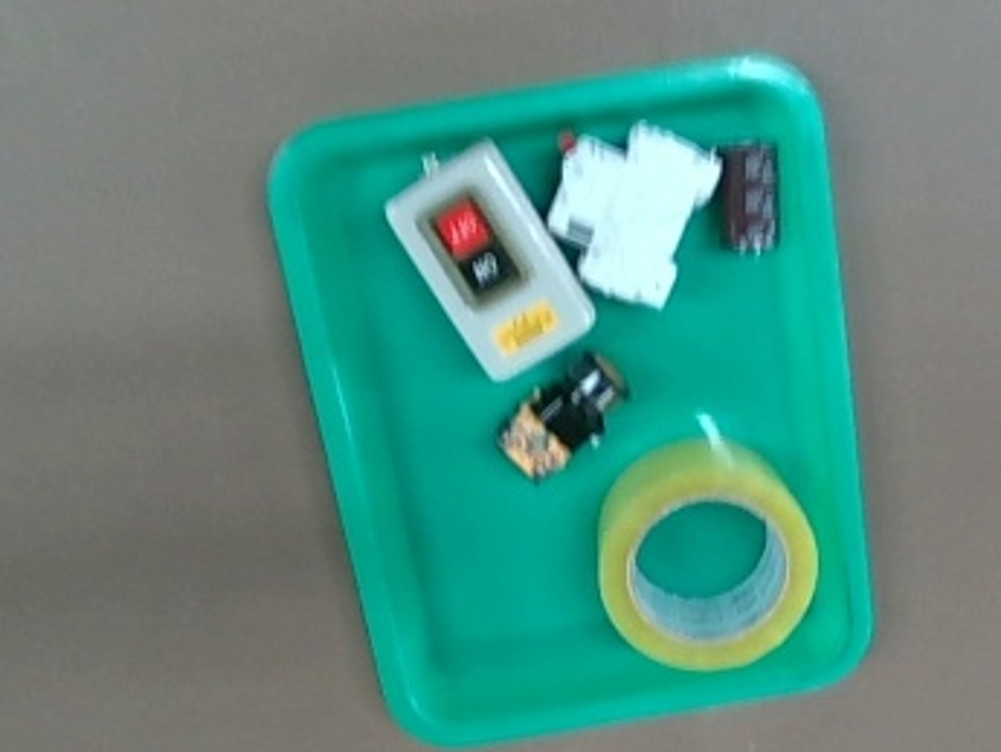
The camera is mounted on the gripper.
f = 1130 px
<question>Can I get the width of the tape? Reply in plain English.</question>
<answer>Around 4.2 inches across.</answer>
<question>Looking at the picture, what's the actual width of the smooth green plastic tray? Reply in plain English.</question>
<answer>It measures about 10.4 inches.</answer>
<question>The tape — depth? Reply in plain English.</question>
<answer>Somewhere near 22.9 inches.</answer>
